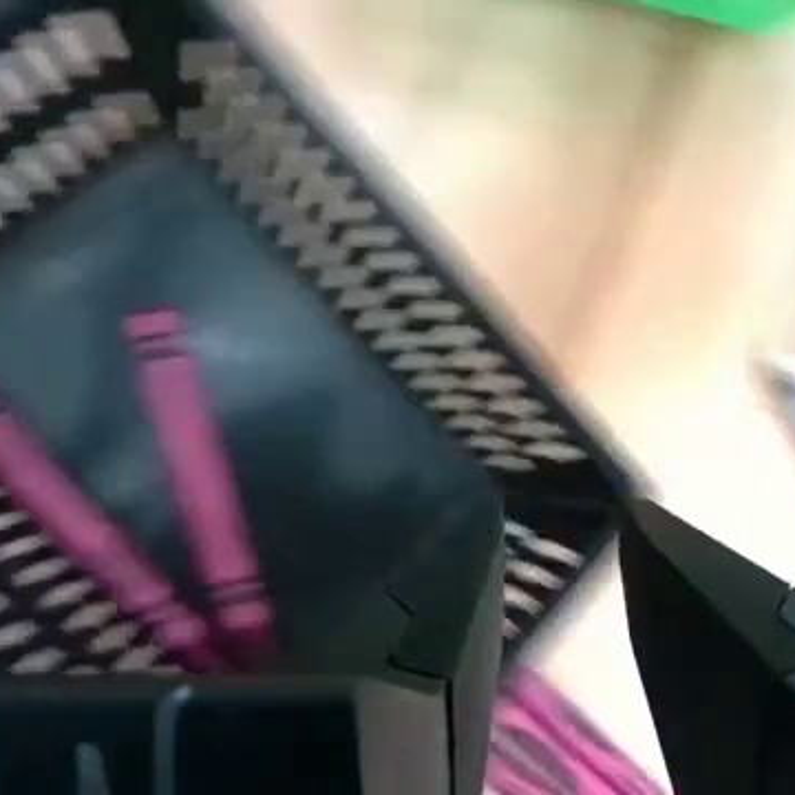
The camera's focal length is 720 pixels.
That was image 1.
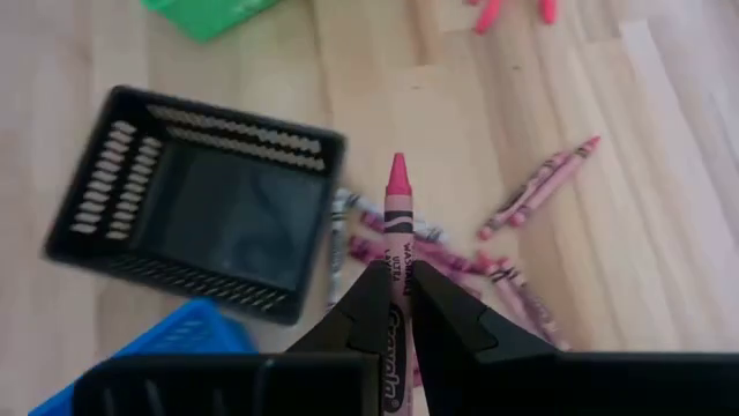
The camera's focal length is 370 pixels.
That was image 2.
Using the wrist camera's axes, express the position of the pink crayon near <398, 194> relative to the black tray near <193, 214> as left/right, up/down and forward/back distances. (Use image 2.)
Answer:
right: 13.4cm, up: 0.7cm, back: 16.2cm
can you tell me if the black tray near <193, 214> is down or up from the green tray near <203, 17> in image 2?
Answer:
down
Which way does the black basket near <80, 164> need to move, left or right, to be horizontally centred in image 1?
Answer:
right
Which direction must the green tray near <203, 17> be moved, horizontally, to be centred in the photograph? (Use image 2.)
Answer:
right
